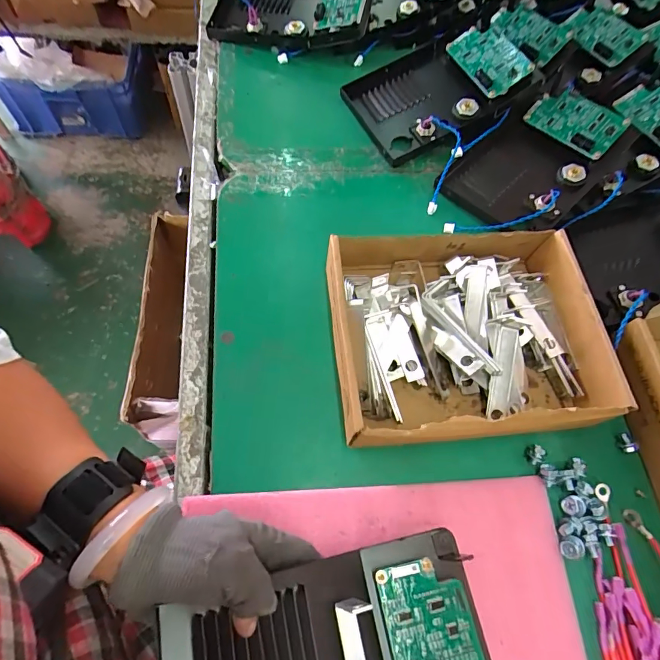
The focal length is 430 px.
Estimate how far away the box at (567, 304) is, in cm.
36.8
